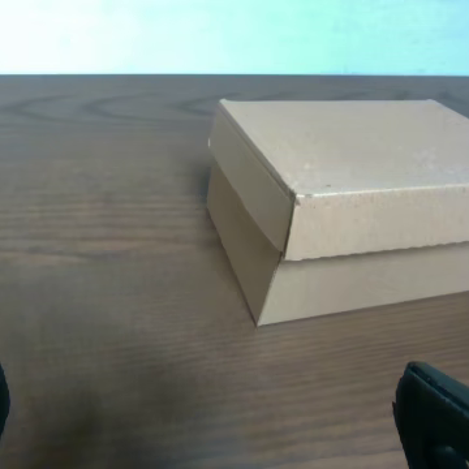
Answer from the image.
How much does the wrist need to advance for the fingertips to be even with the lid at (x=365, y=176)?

About 15.6 centimetres along the axis.

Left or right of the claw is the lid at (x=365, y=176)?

Right!

